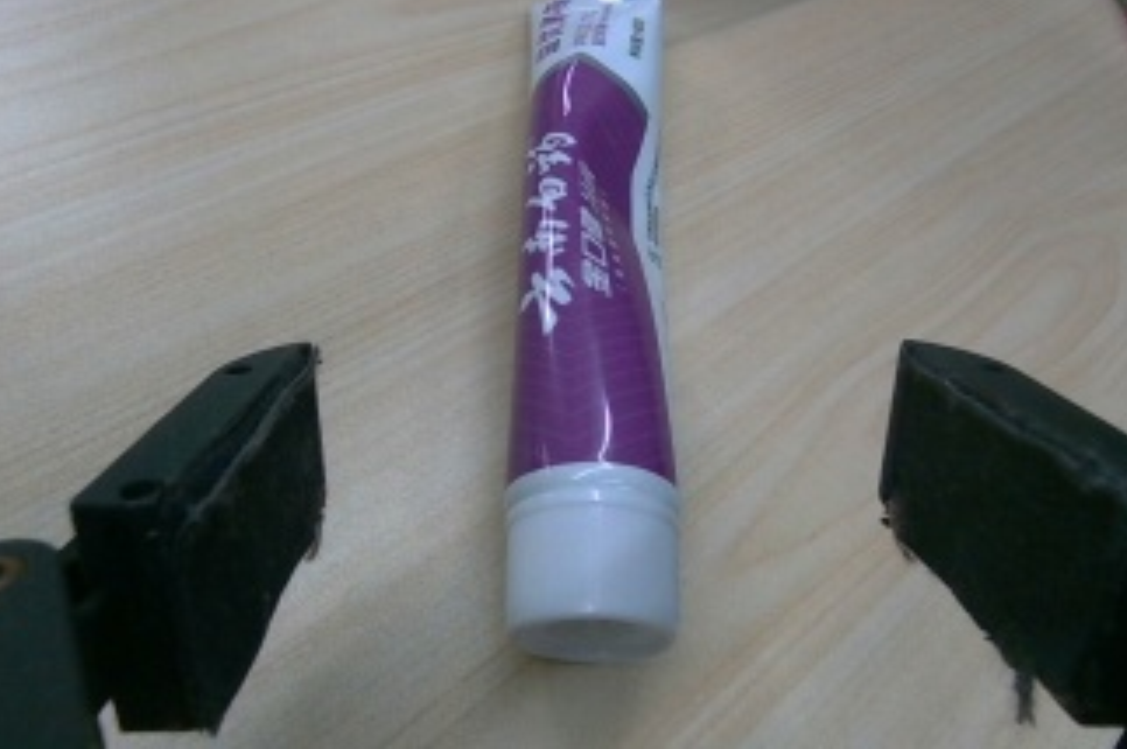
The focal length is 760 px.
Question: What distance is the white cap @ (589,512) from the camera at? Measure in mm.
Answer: 117

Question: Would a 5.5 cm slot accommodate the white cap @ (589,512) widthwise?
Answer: yes

